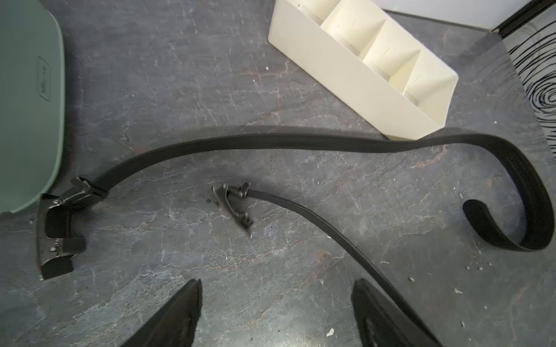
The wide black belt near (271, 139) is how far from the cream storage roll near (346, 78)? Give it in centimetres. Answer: 14.5 centimeters
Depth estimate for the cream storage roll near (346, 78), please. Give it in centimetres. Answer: 29.2 centimeters
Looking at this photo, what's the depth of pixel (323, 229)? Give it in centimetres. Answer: 26.7 centimeters
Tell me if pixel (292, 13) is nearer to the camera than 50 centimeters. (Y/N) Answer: Y
